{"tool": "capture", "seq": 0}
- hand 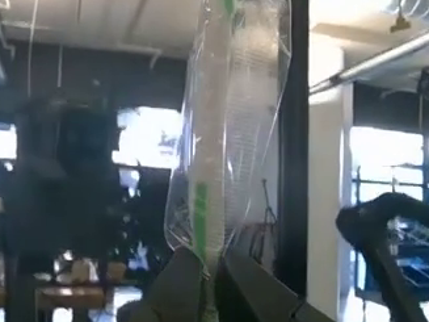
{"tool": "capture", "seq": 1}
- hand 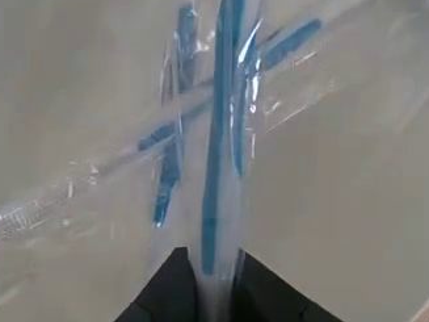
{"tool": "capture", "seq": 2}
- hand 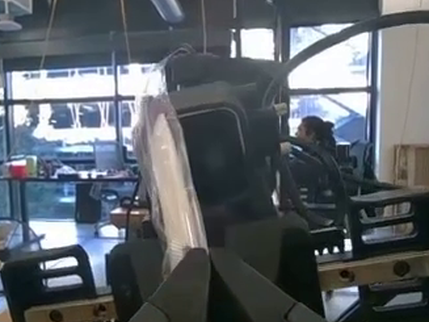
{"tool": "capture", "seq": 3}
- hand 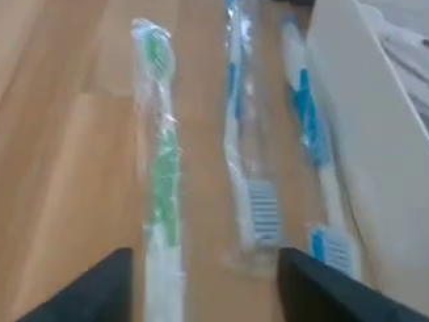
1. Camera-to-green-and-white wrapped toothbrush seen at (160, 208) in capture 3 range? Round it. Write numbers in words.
Seventeen centimetres
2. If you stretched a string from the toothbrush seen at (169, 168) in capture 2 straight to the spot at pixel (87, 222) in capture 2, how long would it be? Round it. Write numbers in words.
Four hundred seventy centimetres
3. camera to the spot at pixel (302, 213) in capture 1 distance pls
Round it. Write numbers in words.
Seventeen centimetres
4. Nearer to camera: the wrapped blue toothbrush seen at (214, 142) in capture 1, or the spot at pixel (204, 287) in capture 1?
The spot at pixel (204, 287) in capture 1
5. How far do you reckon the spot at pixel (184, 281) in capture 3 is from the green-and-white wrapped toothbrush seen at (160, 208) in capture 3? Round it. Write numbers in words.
Three centimetres
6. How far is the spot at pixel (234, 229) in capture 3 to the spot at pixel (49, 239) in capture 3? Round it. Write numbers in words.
Seven centimetres
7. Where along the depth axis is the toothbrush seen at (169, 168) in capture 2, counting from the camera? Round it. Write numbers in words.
Thirteen centimetres
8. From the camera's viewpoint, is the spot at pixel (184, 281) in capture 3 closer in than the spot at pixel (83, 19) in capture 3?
Yes
